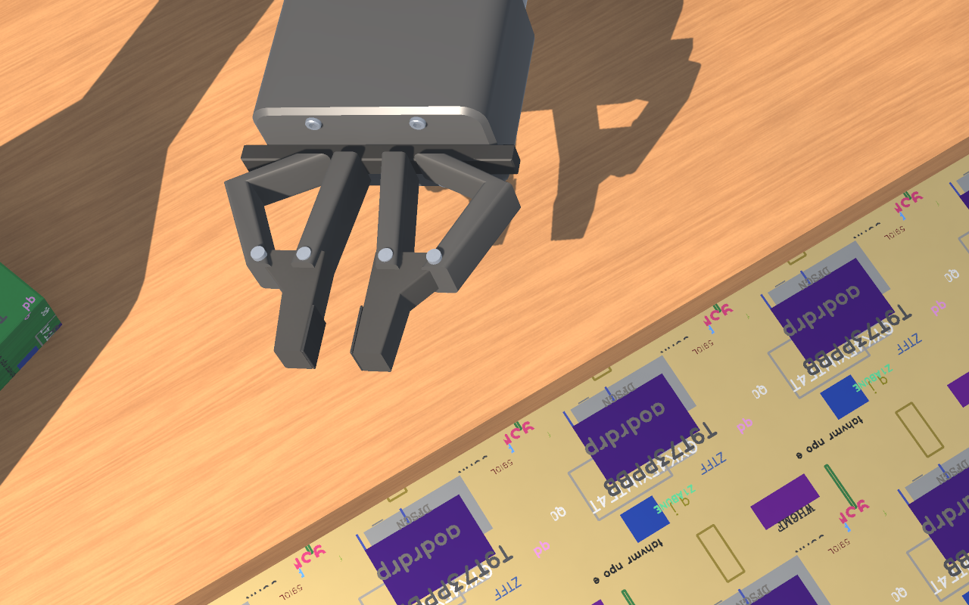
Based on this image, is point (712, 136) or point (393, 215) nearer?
point (393, 215)

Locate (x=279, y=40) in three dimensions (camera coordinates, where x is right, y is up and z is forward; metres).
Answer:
(-0.065, 0.083, 0.567)

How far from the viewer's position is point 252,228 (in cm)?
54.9

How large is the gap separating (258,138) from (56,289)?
0.09 m

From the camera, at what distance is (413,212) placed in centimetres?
55.2

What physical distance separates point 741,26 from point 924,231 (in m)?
1.04

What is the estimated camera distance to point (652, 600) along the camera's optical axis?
1.55 metres

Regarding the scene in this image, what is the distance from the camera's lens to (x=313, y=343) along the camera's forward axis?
53.2 centimetres

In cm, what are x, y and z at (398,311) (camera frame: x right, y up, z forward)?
(-2.5, -0.3, 52.7)

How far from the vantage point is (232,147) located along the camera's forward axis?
0.66 m

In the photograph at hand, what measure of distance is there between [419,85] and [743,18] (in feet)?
0.60

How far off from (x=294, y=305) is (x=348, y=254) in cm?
11.4

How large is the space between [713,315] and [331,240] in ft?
3.69

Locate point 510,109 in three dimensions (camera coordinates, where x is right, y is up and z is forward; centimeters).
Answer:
(0.8, 6.1, 56.4)

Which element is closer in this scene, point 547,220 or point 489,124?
point 489,124

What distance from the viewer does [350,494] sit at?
61.7cm

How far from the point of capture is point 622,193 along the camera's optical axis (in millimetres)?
654

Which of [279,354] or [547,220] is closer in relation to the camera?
[279,354]

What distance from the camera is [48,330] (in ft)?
2.06

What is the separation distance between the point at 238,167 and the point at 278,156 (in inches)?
3.74

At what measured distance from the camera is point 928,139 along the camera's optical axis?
0.66m
